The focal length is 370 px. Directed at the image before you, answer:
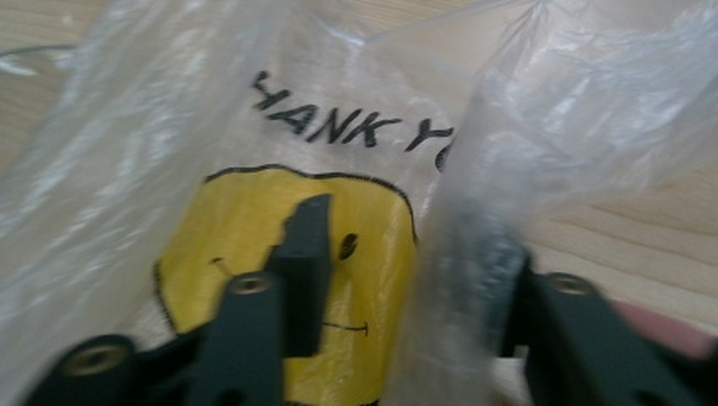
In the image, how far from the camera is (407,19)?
0.170 meters

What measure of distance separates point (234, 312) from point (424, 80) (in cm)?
11.6

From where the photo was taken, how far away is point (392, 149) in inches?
4.82

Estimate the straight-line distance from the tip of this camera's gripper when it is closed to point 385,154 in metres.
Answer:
0.024

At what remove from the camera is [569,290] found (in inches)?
2.68

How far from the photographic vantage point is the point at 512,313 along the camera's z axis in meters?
0.075

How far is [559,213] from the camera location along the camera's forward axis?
0.328ft

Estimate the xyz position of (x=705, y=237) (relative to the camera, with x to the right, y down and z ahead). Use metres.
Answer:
(0.110, 0.011, 0.116)

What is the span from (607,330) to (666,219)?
0.088 metres

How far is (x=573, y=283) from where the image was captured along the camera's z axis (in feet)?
0.229

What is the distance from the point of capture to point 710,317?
104 millimetres

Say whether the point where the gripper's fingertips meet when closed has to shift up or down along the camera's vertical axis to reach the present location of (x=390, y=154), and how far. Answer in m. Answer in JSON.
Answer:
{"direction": "up", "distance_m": 0.022}

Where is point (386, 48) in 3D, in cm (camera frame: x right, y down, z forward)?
(1.3, -6.8, 16.1)

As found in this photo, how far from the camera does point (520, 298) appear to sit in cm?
7.5

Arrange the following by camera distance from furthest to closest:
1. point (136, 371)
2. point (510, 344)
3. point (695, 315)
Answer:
point (695, 315), point (510, 344), point (136, 371)

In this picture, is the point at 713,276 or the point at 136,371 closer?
the point at 136,371

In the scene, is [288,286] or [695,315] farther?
[695,315]

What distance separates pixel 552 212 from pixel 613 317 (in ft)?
0.144

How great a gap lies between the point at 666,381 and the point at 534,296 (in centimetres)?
2.2

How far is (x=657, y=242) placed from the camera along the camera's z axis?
0.381 feet

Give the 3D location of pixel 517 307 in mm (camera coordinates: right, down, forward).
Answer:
(33, 21, 75)

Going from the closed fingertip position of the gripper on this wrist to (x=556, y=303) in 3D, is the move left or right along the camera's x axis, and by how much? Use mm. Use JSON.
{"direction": "right", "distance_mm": 26}

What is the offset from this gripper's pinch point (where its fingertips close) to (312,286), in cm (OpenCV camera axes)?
(-1.8, 1.0, -3.9)

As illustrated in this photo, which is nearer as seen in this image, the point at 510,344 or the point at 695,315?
the point at 510,344

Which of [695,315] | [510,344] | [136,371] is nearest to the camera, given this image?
[136,371]

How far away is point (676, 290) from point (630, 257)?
0.014m

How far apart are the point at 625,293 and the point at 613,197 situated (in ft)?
0.088
